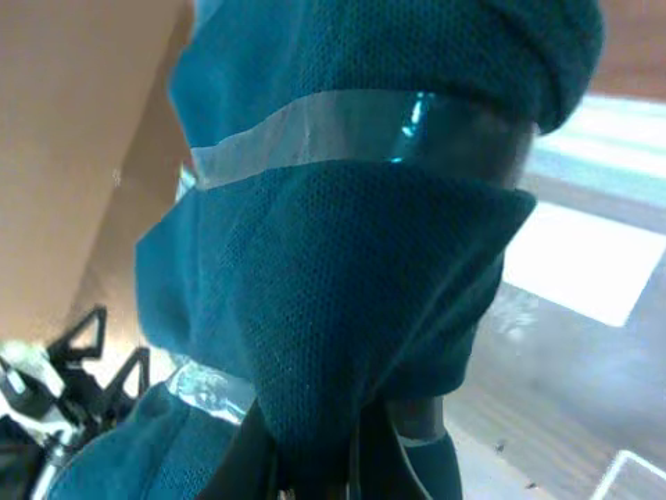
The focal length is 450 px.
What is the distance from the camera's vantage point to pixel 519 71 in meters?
0.093

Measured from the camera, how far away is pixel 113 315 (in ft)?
2.796

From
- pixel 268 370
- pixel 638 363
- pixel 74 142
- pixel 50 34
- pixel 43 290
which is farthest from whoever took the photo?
pixel 43 290

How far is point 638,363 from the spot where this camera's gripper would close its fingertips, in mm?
342

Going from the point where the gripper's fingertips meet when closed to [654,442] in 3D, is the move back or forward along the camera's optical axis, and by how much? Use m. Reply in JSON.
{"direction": "forward", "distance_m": 0.236}

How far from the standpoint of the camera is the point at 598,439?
349mm

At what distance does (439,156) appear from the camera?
94 mm

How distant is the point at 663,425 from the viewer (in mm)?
329

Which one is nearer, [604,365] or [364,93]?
[364,93]

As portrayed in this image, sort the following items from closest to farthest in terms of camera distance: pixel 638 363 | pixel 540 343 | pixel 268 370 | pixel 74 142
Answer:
pixel 268 370
pixel 638 363
pixel 540 343
pixel 74 142

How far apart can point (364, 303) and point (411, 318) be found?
11mm

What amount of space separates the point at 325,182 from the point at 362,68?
26 millimetres

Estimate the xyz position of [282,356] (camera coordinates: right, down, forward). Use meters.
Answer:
(-0.009, 0.019, 0.080)

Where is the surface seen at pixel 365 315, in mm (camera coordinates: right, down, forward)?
(6, 12, 81)

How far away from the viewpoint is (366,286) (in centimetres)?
8.1

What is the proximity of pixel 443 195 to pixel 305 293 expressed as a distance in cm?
3.2

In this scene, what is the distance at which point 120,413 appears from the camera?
17.51 inches

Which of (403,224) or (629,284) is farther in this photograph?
(629,284)

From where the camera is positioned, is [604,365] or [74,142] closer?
[604,365]

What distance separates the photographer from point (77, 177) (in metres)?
0.905

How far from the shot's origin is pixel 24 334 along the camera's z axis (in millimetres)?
964

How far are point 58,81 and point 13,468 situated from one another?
70.0 cm

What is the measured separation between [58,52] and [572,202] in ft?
2.896

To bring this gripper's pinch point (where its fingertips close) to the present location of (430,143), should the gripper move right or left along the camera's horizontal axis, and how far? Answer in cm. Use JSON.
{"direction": "right", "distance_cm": 2.9}

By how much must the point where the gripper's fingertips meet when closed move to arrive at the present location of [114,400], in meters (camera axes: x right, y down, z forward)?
(-0.215, 0.121, 0.348)

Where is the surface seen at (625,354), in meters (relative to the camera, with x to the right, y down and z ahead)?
(0.213, 0.077, 0.350)

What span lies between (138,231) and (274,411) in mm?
865
